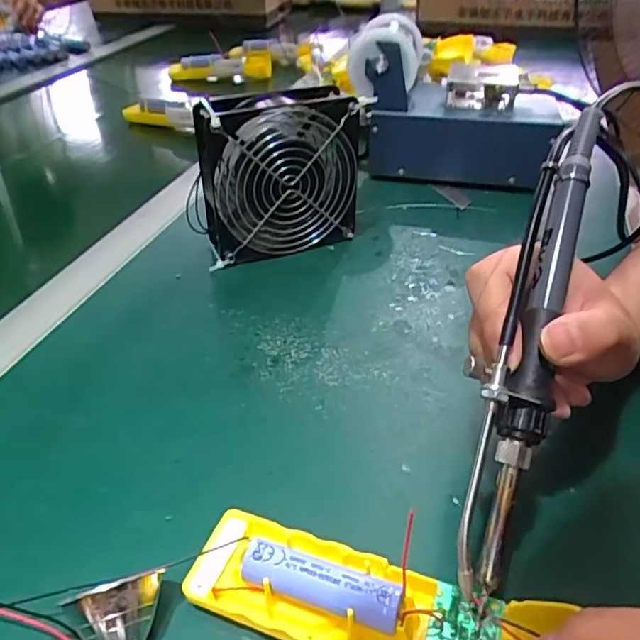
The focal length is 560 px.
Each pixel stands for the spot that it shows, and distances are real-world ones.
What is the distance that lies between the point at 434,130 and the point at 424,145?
0.016m

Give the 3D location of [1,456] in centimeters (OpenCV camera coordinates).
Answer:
(-17.3, 7.4, 30.3)

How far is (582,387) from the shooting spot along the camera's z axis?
0.246 metres

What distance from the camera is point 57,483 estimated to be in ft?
0.960

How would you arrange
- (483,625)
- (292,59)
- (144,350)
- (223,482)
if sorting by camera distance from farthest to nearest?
(292,59) > (144,350) > (223,482) > (483,625)

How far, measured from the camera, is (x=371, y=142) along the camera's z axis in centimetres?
54.9

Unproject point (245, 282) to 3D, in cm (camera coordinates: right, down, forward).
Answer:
(-5.8, -2.9, 43.4)

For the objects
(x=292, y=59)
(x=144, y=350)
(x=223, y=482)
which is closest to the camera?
(x=223, y=482)

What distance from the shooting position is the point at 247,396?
34.2cm

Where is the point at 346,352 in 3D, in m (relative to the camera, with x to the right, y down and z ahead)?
(0.018, 0.022, 0.372)

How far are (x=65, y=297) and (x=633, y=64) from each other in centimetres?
67.8

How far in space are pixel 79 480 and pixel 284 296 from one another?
190 mm

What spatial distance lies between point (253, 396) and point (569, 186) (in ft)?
0.683

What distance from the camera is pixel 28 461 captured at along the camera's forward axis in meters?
0.301

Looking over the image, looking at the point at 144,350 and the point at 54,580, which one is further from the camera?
the point at 144,350

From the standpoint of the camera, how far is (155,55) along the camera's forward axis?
3.557 ft

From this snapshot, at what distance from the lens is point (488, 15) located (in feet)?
3.086

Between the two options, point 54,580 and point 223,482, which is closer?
point 54,580

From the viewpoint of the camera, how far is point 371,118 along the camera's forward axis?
0.526 m

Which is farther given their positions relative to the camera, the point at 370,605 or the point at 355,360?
the point at 355,360

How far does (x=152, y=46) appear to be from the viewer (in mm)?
1035

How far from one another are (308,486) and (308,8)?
118.2cm

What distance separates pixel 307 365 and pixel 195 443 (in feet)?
0.290
